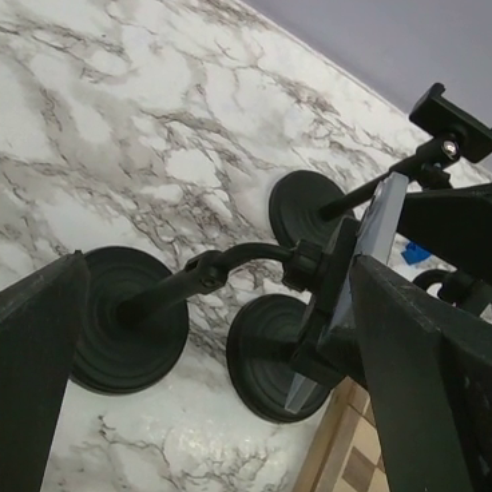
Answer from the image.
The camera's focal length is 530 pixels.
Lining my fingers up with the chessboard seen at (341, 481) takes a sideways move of 91 millimetres to the right.
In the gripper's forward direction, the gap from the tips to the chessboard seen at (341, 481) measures 17 millimetres.
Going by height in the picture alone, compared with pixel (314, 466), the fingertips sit higher.
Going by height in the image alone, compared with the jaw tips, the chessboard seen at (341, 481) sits lower.
